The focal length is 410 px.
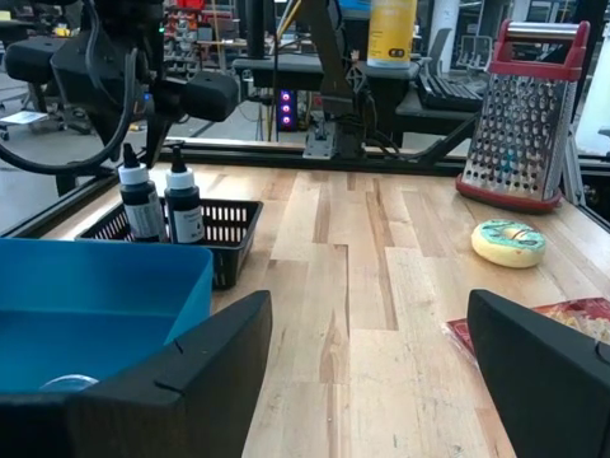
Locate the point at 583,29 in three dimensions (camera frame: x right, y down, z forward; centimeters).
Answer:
(37.2, -26.5, 52.0)

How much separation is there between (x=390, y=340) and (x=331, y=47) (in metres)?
0.460

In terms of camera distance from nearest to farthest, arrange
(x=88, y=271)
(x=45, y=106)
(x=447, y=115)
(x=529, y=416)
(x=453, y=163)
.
(x=529, y=416)
(x=88, y=271)
(x=453, y=163)
(x=447, y=115)
(x=45, y=106)

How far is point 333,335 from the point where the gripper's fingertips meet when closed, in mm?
251

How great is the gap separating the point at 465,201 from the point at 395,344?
36.6 cm

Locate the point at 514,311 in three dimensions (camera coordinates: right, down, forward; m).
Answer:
(0.046, 0.018, 0.087)

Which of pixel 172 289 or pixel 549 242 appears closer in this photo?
pixel 172 289

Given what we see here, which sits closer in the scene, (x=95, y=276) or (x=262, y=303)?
(x=262, y=303)

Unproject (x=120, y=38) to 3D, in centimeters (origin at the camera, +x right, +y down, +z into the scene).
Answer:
(-14.3, -14.8, 33.2)

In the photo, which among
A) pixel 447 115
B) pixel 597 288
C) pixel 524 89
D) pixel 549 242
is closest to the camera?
pixel 597 288

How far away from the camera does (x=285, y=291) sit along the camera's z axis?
1.331 feet

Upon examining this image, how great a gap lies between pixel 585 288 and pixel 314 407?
0.325m

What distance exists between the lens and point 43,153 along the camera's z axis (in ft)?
12.124

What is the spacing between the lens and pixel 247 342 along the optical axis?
0.085m

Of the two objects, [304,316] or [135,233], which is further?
[135,233]

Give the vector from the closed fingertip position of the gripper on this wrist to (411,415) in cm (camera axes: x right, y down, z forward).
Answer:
(5.4, 10.7, 16.6)

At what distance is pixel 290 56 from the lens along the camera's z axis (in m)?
1.165

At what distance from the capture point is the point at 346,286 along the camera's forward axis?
41.3cm

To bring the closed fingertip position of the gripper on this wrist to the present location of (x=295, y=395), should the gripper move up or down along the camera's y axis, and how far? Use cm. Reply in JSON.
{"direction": "down", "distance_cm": 9.7}

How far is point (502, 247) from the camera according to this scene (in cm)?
44.3

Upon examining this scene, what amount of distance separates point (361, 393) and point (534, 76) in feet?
1.651

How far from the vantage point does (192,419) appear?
6.2 cm

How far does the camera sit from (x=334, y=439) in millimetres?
258

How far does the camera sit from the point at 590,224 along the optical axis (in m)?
0.563

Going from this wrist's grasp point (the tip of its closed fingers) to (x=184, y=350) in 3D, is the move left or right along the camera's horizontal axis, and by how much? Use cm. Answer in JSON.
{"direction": "left", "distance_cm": 3.9}

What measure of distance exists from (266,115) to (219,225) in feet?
2.860

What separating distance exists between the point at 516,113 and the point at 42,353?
0.620 metres
